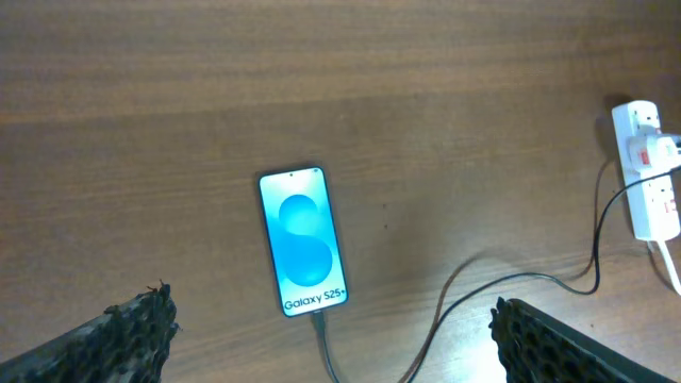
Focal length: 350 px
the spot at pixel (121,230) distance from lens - 34.9 centimetres
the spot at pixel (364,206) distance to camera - 41.5 centimetres
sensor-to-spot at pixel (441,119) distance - 45.1 centimetres
